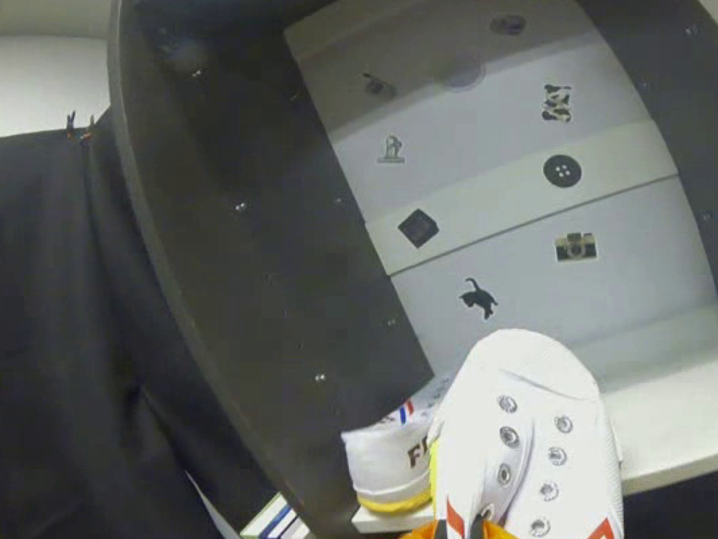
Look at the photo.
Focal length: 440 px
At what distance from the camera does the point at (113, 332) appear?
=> 814 millimeters.
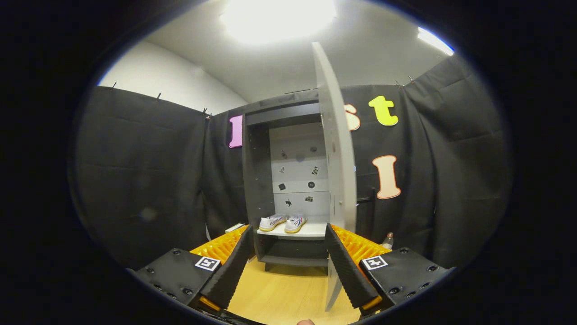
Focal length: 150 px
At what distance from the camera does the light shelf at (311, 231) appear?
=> 569 millimeters.
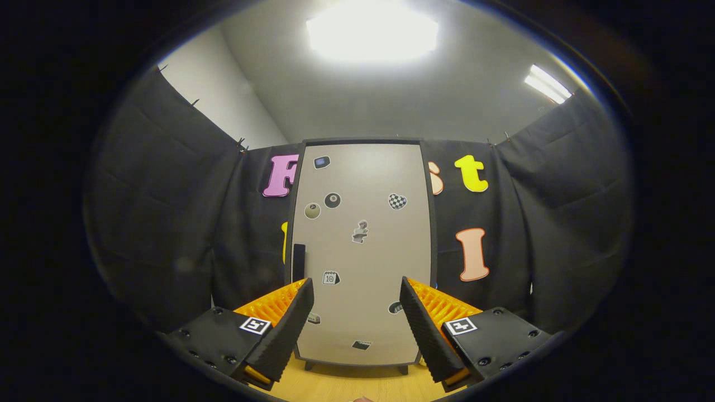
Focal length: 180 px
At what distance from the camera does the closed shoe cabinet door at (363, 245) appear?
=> 417 millimeters.
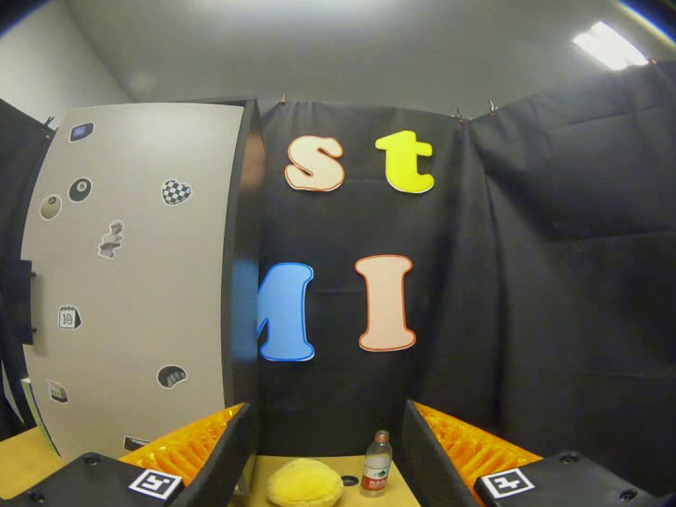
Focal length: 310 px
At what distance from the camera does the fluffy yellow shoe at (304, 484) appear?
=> 446 millimeters.
